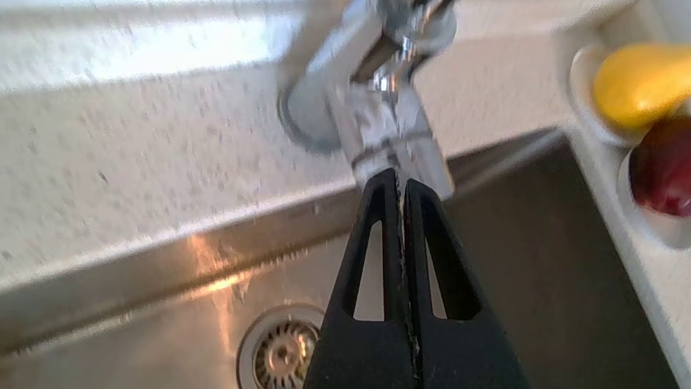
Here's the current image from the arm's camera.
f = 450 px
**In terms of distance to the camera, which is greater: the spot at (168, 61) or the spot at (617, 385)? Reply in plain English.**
Depth comparison of the spot at (168, 61) and the spot at (617, 385): the farther is the spot at (617, 385).

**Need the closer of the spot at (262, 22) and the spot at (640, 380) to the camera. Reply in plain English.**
In the depth comparison of the spot at (262, 22) and the spot at (640, 380), the closer one is the spot at (262, 22).

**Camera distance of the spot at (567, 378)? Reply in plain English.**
By my estimate, the spot at (567, 378) is 504 mm from the camera.

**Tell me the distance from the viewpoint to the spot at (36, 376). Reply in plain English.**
From the viewpoint of this photo, the spot at (36, 376) is 363 mm away.

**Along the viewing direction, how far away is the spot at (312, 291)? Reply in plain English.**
By my estimate, the spot at (312, 291) is 487 mm from the camera.

